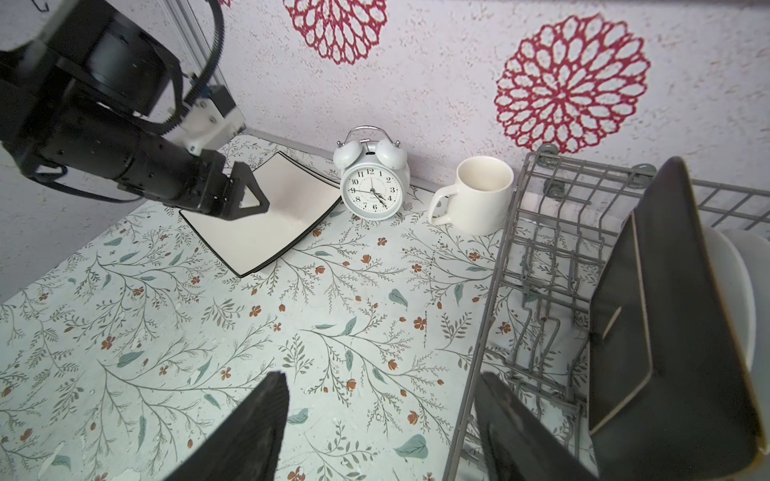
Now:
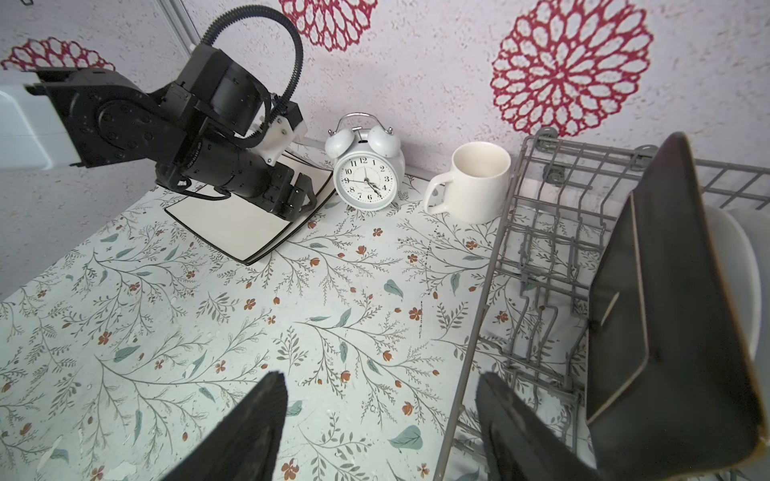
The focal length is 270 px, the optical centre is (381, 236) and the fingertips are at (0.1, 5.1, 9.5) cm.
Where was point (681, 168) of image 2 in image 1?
[680, 190]
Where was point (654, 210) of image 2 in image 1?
[654, 228]
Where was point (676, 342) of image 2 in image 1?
[679, 357]
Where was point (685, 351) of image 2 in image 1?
[688, 366]
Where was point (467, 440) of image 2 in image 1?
[472, 450]
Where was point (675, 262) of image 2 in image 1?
[676, 280]
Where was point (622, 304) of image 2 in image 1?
[625, 318]
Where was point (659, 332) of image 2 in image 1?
[662, 347]
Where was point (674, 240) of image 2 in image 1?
[675, 259]
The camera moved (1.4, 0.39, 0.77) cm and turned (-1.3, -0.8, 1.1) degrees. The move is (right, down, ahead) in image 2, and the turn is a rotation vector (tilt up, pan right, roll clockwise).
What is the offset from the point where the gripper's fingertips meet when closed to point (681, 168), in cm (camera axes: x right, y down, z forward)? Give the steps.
Match in image 1: (680, 190)
Lens distortion: small, but non-square pixels can throw off triangulation
Depth ≈ 17.2 cm
Right of the camera ≈ 19.2 cm
Down from the camera ≈ -4.0 cm
Offset = (right, down, depth) - fingertips = (19.2, -4.0, 17.2) - (0.1, 5.1, 9.5) = (19.1, -9.1, 7.7) cm
Between the fingers? no
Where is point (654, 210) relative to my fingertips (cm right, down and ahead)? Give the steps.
Match in image 1: (654, 228)
Lens distortion: small
Without the rotation = (654, 228) rotated by (1.3, 0.8, -1.1) degrees = (662, 216)
Parallax in x = 662 - 654 = 8 px, too small to triangulate
Depth ≈ 18.1 cm
Right of the camera = (x - centre x) × depth / focal length = (654 - 381) × 18.1 / 270 = 18.3 cm
Down from the camera = (y - centre y) × depth / focal length = (210 - 236) × 18.1 / 270 = -1.7 cm
Offset = (right, down, depth) - fingertips = (18.3, -1.7, 18.1) - (0.1, 5.1, 9.5) = (18.2, -6.8, 8.6) cm
Between the fingers? no
